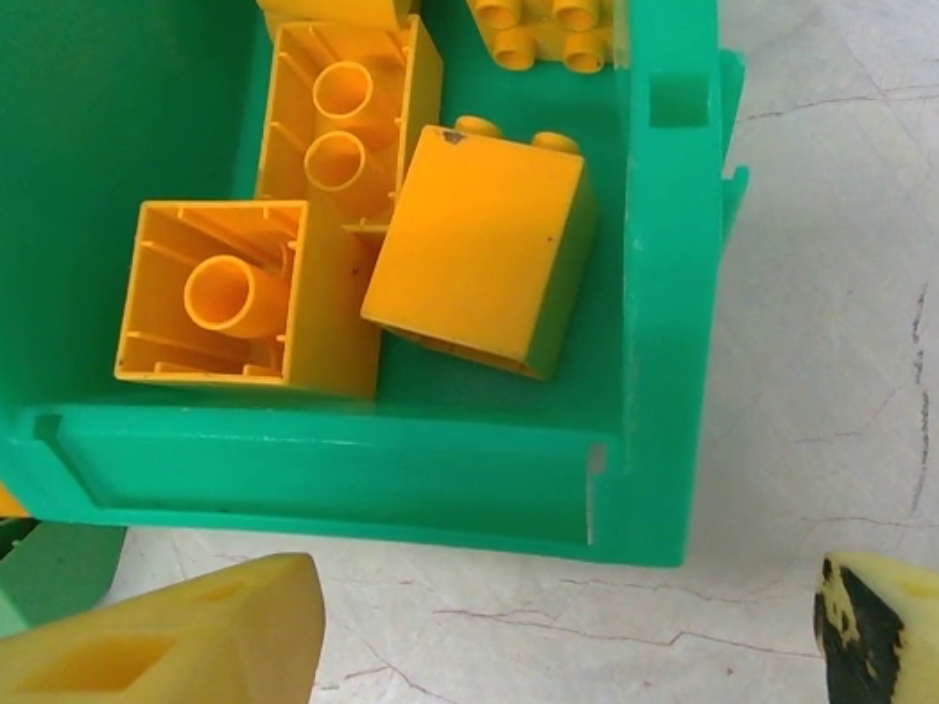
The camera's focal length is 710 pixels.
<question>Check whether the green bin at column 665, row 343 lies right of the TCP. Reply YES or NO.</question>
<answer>YES</answer>
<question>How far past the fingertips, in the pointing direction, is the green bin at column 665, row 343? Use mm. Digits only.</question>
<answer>14</answer>
